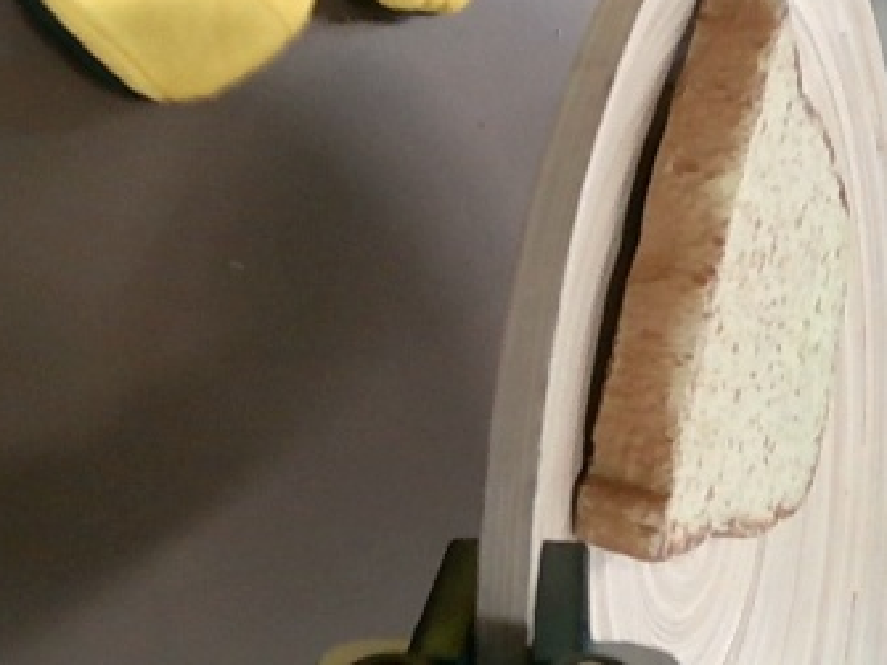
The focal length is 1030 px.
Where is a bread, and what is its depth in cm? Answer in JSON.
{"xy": [732, 319], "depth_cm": 20.6}
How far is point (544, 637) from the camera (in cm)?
13.1
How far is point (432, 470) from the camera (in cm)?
34.0
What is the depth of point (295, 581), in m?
0.281
